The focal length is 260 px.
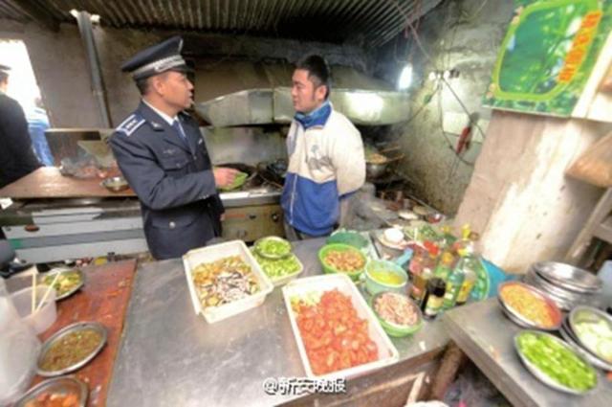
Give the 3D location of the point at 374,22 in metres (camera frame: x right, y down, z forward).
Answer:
(0.97, -2.56, 3.69)

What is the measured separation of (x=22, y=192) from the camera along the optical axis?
9.01 feet

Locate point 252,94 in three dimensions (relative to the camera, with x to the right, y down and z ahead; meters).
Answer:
(-0.65, -1.33, 3.18)

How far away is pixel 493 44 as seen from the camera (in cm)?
278

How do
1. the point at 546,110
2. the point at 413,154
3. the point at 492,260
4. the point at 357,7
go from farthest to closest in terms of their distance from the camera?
the point at 413,154 > the point at 357,7 > the point at 492,260 > the point at 546,110

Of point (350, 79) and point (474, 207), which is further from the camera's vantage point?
point (350, 79)

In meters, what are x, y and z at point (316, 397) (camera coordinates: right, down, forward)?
(0.05, 0.82, 1.11)

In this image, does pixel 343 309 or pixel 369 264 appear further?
pixel 369 264

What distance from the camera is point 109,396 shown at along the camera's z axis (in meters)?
0.97

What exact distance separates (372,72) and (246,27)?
2.18 m

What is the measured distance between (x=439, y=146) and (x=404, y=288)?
2.78 meters

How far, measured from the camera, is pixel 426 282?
137 centimetres

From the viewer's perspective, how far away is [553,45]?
1.24m

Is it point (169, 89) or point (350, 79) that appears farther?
point (350, 79)

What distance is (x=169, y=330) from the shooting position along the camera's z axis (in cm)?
124

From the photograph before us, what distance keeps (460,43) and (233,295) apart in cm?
374

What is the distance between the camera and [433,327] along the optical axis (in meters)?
1.37

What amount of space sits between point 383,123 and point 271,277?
320 centimetres

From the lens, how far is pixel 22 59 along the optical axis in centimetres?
444

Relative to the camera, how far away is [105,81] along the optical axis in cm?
370

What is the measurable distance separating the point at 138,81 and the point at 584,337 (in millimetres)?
2857

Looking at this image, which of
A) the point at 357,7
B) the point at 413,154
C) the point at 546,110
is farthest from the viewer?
the point at 413,154

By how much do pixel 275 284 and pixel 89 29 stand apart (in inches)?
154
